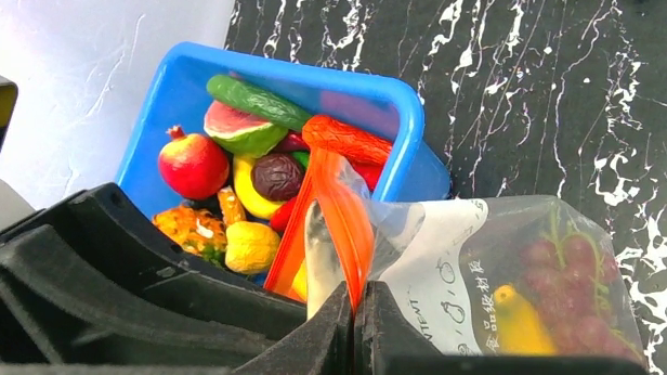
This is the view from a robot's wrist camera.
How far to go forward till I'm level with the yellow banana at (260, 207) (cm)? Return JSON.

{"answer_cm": 29}

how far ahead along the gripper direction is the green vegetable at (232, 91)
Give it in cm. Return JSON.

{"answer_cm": 34}

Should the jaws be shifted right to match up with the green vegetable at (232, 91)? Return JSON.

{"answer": false}

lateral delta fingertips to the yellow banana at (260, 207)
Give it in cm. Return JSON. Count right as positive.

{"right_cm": -13}

